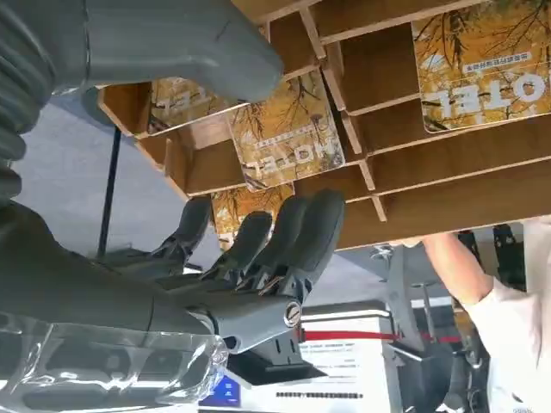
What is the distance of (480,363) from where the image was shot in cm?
181.8

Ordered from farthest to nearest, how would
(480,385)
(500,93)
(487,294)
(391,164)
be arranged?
1. (480,385)
2. (487,294)
3. (391,164)
4. (500,93)

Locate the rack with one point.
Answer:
(458, 164)

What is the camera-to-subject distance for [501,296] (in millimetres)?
672

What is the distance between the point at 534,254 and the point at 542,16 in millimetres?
804

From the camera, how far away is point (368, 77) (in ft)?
0.536

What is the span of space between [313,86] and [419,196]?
0.294ft

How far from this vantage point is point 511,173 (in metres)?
0.197

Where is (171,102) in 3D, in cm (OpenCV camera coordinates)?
(-4.0, -4.0, 14.2)

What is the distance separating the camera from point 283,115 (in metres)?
0.181

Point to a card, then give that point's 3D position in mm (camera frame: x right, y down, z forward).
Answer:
(287,129), at (6, -38, 182)

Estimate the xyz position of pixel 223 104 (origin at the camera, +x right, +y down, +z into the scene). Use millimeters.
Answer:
(-18, -36, 130)

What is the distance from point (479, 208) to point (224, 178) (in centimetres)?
13.8

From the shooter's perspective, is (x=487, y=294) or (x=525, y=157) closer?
(x=525, y=157)

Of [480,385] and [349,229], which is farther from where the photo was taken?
[480,385]

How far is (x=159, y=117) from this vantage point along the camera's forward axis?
5.59 inches

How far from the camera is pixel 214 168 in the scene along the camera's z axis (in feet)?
0.687

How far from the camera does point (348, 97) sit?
0.164 metres

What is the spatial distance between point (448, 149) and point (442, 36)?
5.9 cm
